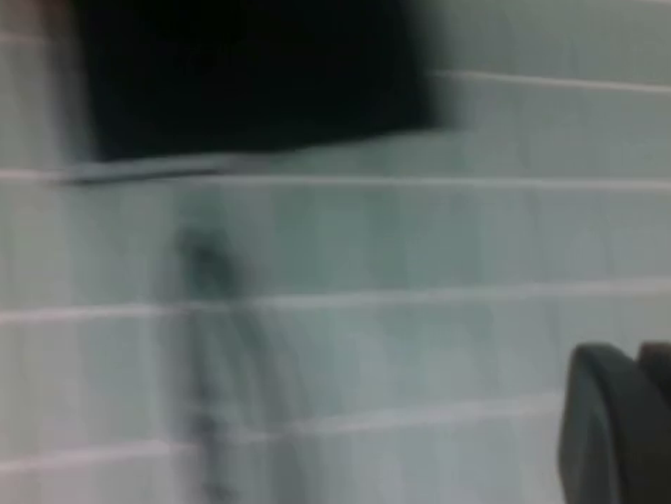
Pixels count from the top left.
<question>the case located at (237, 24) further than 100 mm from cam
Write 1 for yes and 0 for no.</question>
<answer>1</answer>
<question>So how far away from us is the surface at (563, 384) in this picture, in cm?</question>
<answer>I'd say 40.7 cm.</answer>
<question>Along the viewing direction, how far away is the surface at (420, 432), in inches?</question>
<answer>Close to 14.4 in.</answer>
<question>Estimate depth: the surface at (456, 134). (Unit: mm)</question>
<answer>Roughly 399 mm.</answer>
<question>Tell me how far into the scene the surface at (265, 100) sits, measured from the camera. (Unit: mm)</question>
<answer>Roughly 315 mm from the viewpoint.</answer>
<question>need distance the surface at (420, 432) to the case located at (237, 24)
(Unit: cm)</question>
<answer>Around 18.2 cm.</answer>
